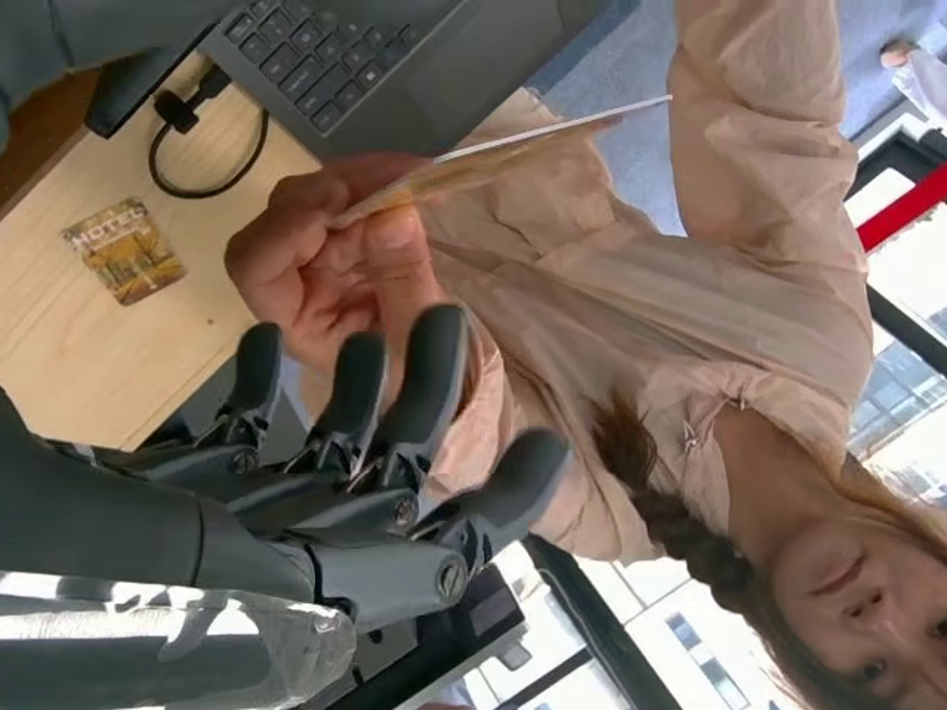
Q1. The thin brownish-gold card @ (117, 243): how wide? No need to be exact.
A1. 5 centimetres

Q2. In this picture, how far from the camera is the thin brownish-gold card @ (117, 243)? No need to be exact.
A2. 45 centimetres

